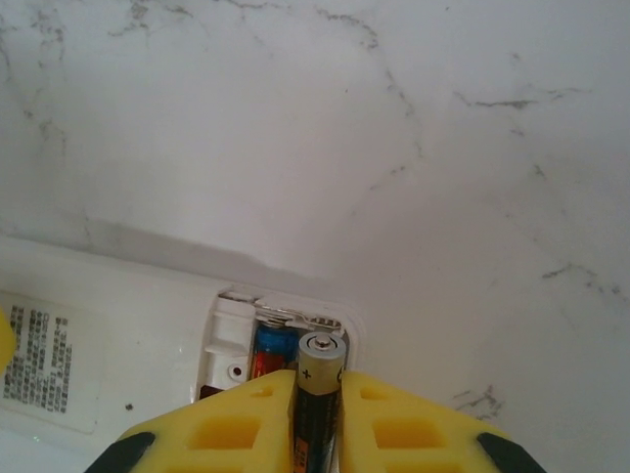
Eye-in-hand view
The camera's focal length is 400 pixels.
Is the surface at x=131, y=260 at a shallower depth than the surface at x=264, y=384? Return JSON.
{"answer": false}
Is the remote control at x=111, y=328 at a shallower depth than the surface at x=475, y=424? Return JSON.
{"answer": false}
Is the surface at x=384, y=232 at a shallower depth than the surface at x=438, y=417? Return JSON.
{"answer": false}
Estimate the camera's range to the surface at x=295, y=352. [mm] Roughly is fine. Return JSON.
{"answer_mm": 94}
